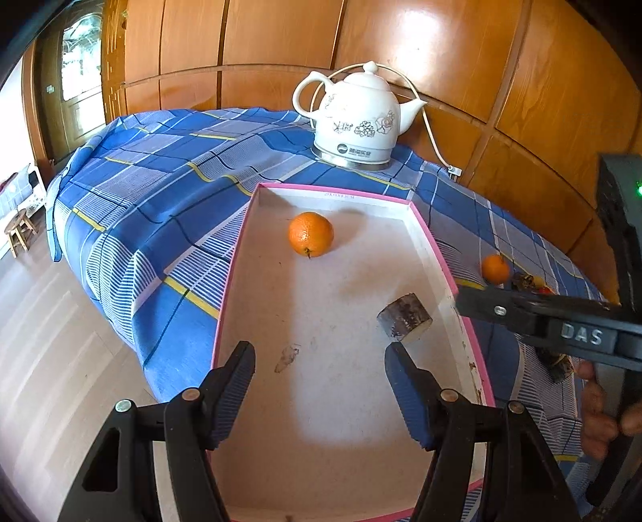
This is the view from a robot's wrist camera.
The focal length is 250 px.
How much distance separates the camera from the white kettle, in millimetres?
327 mm
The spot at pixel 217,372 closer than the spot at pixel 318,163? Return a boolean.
true
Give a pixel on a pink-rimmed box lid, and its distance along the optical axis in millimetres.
427,238, 244 mm
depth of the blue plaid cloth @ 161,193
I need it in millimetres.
260 mm
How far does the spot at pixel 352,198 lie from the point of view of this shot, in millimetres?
280 mm
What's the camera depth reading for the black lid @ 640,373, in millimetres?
This photo doesn't show any black lid.
